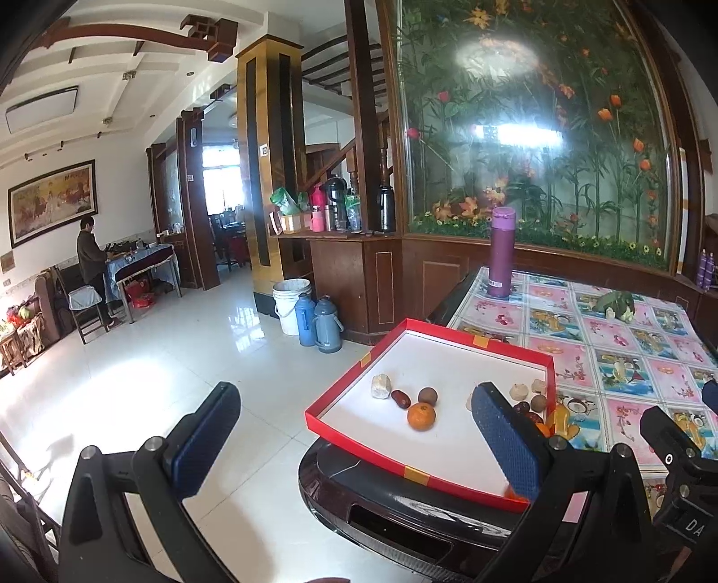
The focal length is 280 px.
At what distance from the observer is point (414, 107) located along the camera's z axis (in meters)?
1.344

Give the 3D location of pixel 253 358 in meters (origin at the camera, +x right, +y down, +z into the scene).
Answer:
(-0.708, 0.381, 1.794)

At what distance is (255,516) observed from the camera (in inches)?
29.97

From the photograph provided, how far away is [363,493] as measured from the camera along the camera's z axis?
21.5 cm

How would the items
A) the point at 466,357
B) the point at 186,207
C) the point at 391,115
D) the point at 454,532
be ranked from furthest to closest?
1. the point at 186,207
2. the point at 391,115
3. the point at 466,357
4. the point at 454,532

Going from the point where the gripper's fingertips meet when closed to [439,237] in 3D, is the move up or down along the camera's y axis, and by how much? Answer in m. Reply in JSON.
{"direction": "up", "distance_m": 0.418}

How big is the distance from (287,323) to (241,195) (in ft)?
3.941

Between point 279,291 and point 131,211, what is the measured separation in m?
3.714

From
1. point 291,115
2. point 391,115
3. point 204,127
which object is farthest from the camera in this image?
point 204,127

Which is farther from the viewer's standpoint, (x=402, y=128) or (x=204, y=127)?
(x=204, y=127)

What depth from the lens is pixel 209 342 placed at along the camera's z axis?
6.594 feet

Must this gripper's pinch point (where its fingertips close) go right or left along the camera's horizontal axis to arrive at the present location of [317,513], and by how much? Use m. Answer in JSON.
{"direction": "left", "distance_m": 0.043}

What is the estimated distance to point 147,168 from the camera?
3.327m

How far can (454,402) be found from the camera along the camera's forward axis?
315 millimetres

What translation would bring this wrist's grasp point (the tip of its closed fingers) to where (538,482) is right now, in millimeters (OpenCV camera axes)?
(49, 13, -80)

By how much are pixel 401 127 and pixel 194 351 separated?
216.4cm

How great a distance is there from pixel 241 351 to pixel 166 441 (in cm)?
199.6

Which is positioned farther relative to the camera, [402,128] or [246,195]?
[246,195]

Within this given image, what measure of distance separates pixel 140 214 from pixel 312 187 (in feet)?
11.849

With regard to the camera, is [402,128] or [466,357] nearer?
[466,357]

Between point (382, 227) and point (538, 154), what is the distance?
3.622 ft

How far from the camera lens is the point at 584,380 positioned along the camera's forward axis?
1.026 feet

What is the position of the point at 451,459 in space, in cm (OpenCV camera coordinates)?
(9.7, 15.9, 23.8)

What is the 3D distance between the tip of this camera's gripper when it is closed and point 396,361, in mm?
281

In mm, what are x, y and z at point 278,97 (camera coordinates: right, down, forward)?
(-626, -1651, 1709)

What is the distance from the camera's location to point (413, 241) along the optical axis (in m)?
1.599

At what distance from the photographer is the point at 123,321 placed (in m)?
2.507
